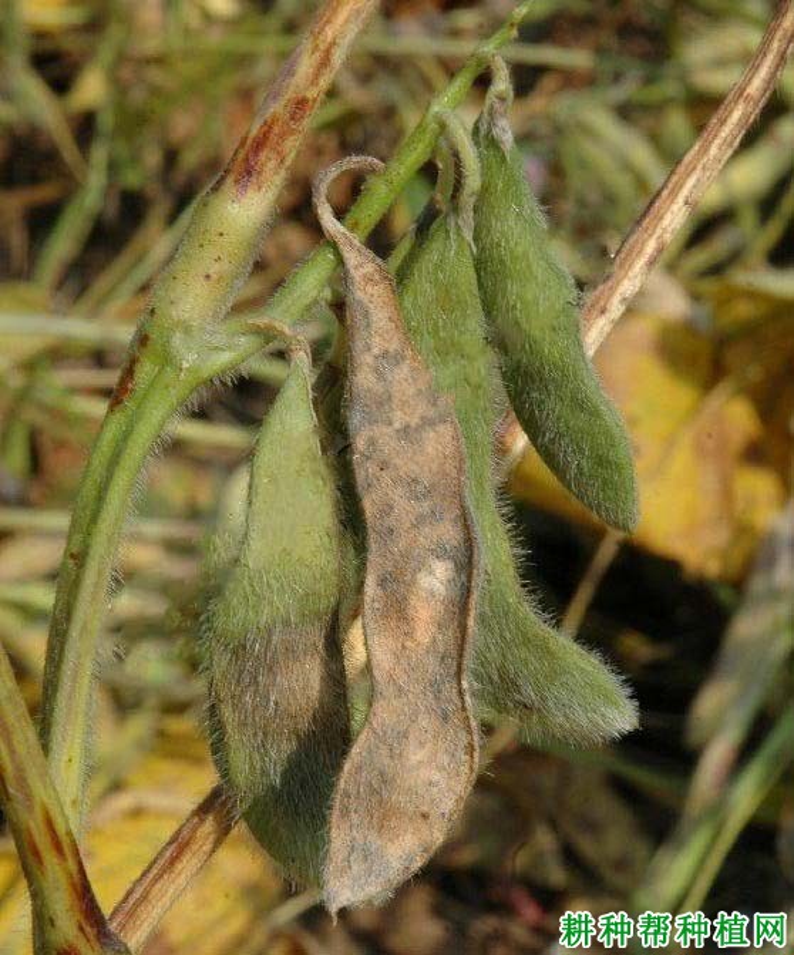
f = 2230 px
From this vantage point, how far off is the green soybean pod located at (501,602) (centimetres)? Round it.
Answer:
16 centimetres
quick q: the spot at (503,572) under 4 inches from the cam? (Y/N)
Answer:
N
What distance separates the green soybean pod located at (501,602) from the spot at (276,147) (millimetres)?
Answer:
36 millimetres
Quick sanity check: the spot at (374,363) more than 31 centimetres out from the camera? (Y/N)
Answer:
N
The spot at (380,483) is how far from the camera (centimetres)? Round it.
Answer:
15 centimetres
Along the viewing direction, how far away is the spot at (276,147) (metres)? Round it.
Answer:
0.16 metres
